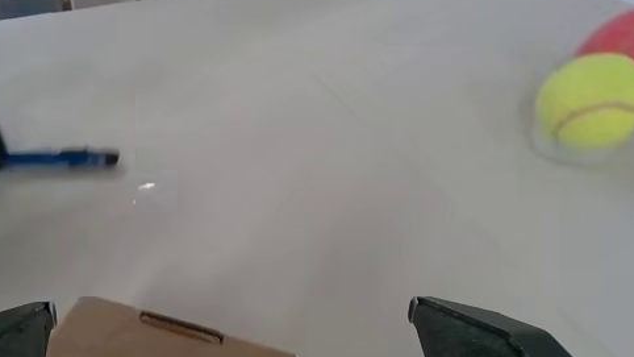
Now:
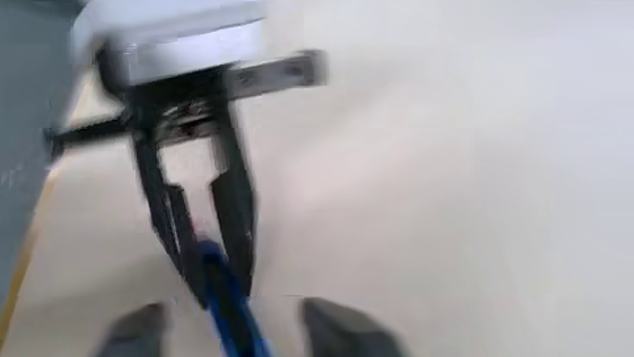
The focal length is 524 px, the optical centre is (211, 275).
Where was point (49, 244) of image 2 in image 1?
out of view
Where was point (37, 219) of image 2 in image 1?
out of view
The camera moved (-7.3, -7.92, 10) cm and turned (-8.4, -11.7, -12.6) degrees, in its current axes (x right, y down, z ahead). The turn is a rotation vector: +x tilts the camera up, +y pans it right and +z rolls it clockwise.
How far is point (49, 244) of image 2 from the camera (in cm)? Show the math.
In image 1: out of view, so can't triangulate
Depth ~ 25.0 cm
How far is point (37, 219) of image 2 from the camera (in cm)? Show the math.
In image 1: out of view, so can't triangulate
Depth ~ 26.2 cm
